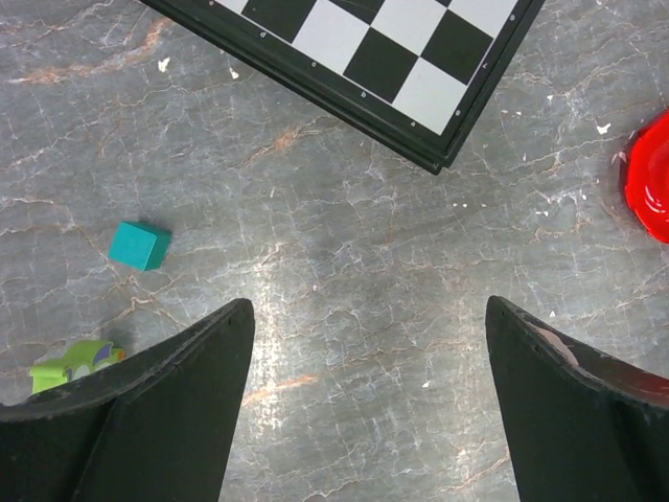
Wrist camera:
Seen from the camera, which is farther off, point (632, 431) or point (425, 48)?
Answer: point (425, 48)
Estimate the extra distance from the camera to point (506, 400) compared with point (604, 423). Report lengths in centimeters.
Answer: 5.3
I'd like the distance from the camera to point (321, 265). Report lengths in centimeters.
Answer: 32.1
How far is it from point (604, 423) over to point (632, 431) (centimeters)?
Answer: 0.8
